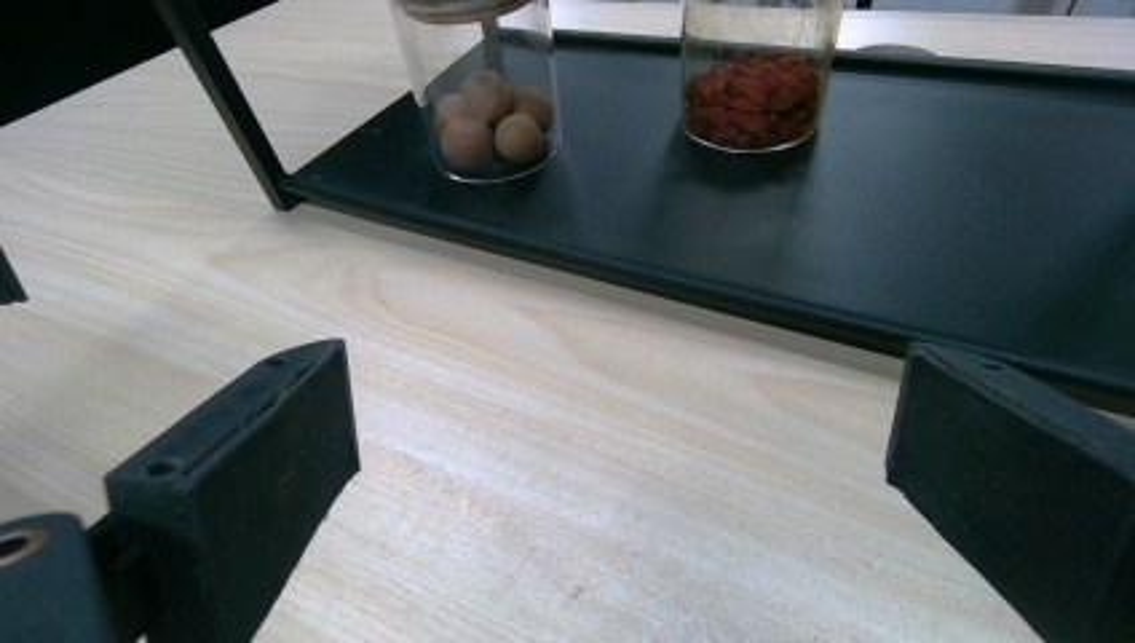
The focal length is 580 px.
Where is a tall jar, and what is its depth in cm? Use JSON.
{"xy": [475, 44], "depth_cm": 22.2}
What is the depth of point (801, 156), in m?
0.26
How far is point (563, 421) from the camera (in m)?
0.18
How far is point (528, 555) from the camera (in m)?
0.15
